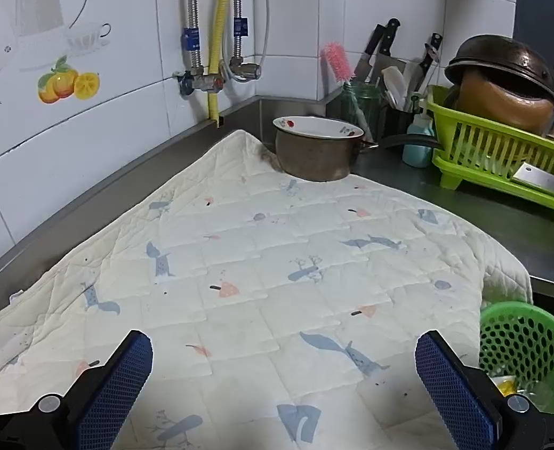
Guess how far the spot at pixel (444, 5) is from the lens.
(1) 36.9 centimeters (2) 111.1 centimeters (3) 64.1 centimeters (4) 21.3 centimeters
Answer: 3
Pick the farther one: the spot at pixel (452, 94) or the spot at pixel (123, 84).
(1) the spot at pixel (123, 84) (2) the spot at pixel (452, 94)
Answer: 2
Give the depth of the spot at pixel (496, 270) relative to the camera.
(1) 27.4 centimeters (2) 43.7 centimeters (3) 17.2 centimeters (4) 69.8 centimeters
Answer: 2
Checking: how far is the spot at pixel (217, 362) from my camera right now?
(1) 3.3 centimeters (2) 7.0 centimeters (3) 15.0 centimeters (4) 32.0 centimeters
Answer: 4
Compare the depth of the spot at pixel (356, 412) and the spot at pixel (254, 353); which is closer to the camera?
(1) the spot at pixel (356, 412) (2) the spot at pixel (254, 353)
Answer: 1
